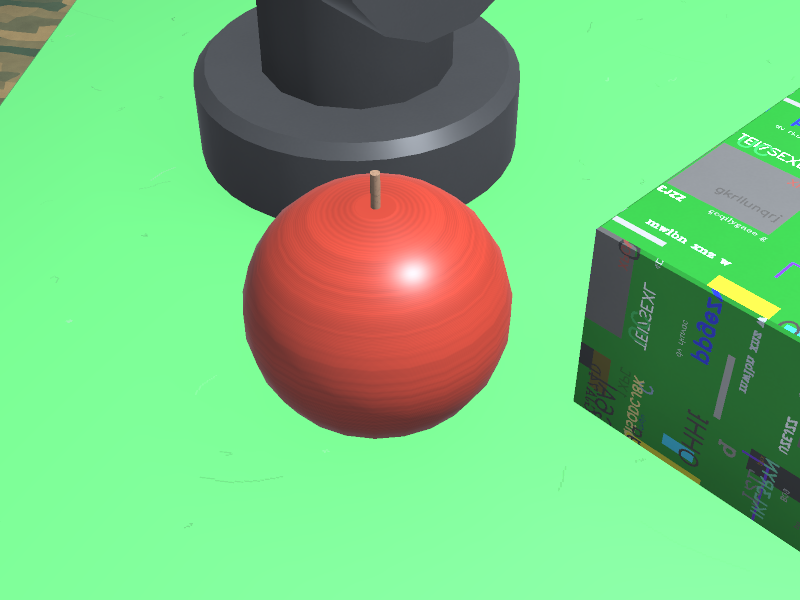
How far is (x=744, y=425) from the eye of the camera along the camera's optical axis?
29.2cm

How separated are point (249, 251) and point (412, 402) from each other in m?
0.114

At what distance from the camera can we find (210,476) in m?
0.319

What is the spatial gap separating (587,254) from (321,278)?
126mm

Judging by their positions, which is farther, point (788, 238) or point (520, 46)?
point (520, 46)

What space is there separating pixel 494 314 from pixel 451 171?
0.097 meters

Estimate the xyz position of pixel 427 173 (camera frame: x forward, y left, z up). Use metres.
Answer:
(0.382, -0.009, 0.040)

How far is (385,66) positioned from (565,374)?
0.113 metres

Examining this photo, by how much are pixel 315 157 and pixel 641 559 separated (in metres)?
0.157

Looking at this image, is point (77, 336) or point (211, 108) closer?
point (77, 336)

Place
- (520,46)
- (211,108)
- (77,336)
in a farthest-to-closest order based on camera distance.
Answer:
(520,46), (211,108), (77,336)

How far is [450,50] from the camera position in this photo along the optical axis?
0.402m

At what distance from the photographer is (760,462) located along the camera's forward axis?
0.966 ft

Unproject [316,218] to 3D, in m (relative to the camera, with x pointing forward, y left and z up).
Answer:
(0.299, 0.021, 0.020)

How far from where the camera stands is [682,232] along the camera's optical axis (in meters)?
0.295

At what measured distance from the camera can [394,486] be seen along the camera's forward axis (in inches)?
12.45

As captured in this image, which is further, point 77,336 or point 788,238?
point 77,336

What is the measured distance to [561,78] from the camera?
0.467m

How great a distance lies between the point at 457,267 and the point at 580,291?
9.1cm

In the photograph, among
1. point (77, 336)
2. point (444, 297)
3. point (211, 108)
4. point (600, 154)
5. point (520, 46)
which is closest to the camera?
point (444, 297)

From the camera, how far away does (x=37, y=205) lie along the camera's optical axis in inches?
16.04

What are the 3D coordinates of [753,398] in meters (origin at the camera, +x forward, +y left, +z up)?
(0.286, -0.083, -0.023)

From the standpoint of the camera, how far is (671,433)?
0.314 metres
